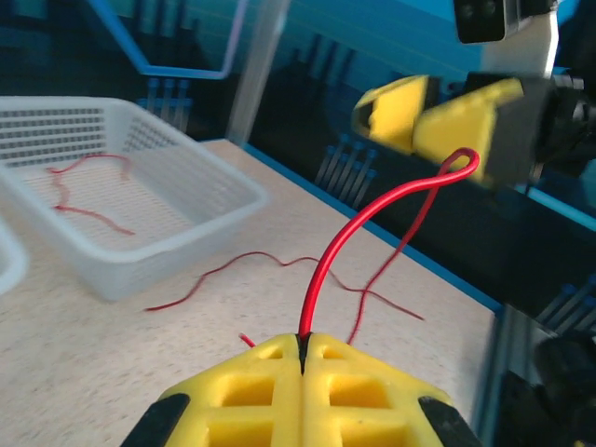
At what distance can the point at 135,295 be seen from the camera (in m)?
0.422

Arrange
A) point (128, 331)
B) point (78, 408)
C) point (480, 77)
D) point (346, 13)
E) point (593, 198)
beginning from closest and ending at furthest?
point (480, 77) → point (78, 408) → point (128, 331) → point (593, 198) → point (346, 13)

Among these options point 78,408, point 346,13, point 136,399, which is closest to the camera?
point 78,408

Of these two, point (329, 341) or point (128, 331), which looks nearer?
point (329, 341)

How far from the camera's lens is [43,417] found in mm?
291

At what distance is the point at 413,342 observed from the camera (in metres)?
0.518

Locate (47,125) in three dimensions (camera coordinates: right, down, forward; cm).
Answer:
(-36.8, -14.3, 52.6)

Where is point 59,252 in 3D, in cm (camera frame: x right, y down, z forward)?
(-27.7, 3.5, 41.7)

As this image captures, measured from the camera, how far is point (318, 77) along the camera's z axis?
80.0cm

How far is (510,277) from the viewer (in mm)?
691

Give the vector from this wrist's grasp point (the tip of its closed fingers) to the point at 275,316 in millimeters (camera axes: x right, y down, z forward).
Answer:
(-31, 87, 378)

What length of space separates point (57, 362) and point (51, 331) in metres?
0.037

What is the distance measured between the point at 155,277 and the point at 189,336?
82 mm

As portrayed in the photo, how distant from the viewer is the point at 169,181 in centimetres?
58.2

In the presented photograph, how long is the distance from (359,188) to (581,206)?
40.2 centimetres

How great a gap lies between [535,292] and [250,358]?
75.8 centimetres

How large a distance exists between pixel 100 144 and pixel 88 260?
1.087ft

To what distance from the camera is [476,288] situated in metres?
0.730

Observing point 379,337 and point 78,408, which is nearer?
point 78,408

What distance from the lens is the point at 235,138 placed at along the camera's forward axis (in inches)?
36.97

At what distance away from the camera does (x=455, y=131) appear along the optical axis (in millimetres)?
186

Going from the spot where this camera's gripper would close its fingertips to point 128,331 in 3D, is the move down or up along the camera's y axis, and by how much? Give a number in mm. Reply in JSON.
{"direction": "down", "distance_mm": 80}

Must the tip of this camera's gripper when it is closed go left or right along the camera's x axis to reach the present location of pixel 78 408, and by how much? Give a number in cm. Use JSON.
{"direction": "left", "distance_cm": 18.8}

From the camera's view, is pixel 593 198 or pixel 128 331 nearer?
pixel 128 331

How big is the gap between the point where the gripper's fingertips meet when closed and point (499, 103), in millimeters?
161

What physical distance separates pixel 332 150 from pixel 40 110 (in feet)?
1.798

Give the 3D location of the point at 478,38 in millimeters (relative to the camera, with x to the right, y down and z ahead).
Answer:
(119, -122, 237)
